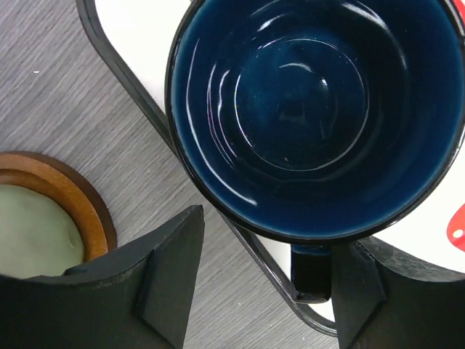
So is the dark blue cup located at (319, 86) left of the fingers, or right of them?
right
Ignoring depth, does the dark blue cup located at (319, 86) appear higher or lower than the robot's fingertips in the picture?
higher
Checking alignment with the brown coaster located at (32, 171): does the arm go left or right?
left
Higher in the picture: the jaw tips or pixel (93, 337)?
the jaw tips
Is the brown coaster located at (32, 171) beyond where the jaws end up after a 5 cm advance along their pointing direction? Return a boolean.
false
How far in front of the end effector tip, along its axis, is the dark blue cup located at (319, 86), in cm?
2.1
